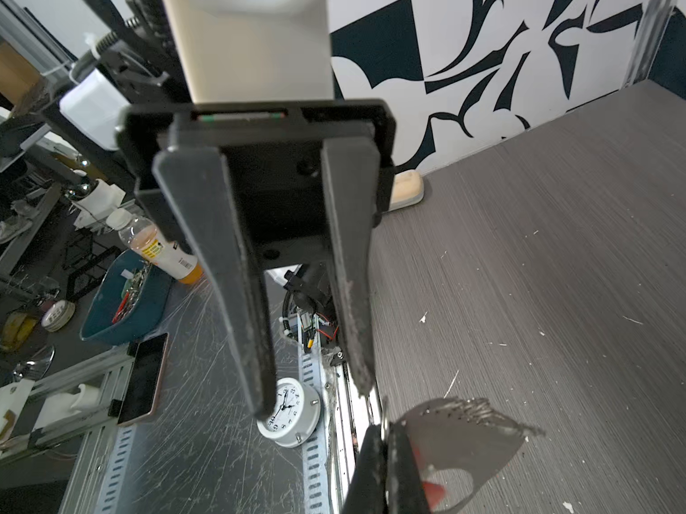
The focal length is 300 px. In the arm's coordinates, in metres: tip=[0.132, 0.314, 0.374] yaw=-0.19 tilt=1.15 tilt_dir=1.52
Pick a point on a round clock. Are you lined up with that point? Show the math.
Round clock: at (289, 426)
Spot straight below the gripper: (469, 496)
Error right in the picture ≈ -0.228 m
Error up in the picture ≈ 0.079 m
Picture right, in the arm's axes = (cos(yaw), sin(yaw)) = (cos(-0.19), sin(-0.19)) = (0.982, -0.189)
Picture up, in the arm's axes = (-sin(yaw), cos(yaw)) = (0.189, 0.982)
Move = error right × picture right + error up × picture up = -0.228 × (0.982, -0.189) + 0.079 × (0.189, 0.982) = (-0.209, 0.121) m
Target = tip + move = (0.132, 0.314) + (-0.209, 0.121) = (-0.077, 0.435) m
Distance to move = √((-0.209)² + 0.121²) = 0.241 m
Lined up (within 0.02 m)? 0.241 ≥ 0.02, so no
